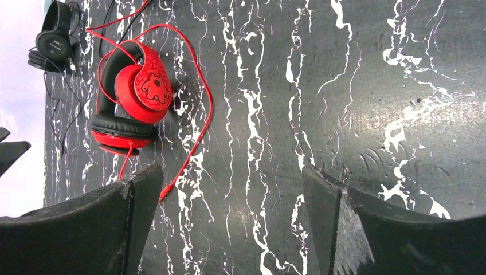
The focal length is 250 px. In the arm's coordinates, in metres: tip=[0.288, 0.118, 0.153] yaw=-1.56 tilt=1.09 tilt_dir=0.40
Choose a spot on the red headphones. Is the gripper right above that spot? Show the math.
Red headphones: pixel (136, 84)
Spot straight below the gripper: (313, 165)
Gap right in the image ≈ -0.213 m
Gap up in the image ≈ 0.109 m
Image right, in the arm's axes = (cos(yaw), sin(yaw)) = (cos(-1.56), sin(-1.56)) = (0.011, -1.000)
Image up, in the arm's axes = (-sin(yaw), cos(yaw)) = (1.000, 0.011)
Move = gap right · image right + gap up · image up = -0.213 · (0.011, -1.000) + 0.109 · (1.000, 0.011) = (0.107, 0.214) m
Target = tip + move = (0.288, 0.118) + (0.107, 0.214) = (0.395, 0.332) m
Length of the move = √(0.107² + 0.214²) = 0.239 m
Lined up (within 0.02 m)? 0.239 ≥ 0.02, so no
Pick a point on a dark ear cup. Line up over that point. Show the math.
Dark ear cup: pixel (112, 125)
Spot straight below the gripper: (313, 165)
Gap right in the image ≈ -0.258 m
Gap up in the image ≈ 0.057 m
Image right, in the arm's axes = (cos(yaw), sin(yaw)) = (cos(-1.56), sin(-1.56)) = (0.011, -1.000)
Image up, in the arm's axes = (-sin(yaw), cos(yaw)) = (1.000, 0.011)
Move = gap right · image right + gap up · image up = -0.258 · (0.011, -1.000) + 0.057 · (1.000, 0.011) = (0.054, 0.259) m
Target = tip + move = (0.288, 0.118) + (0.054, 0.259) = (0.342, 0.377) m
Length of the move = √(0.054² + 0.259²) = 0.265 m
Already lined up (within 0.02 m)? 0.265 ≥ 0.02, so no
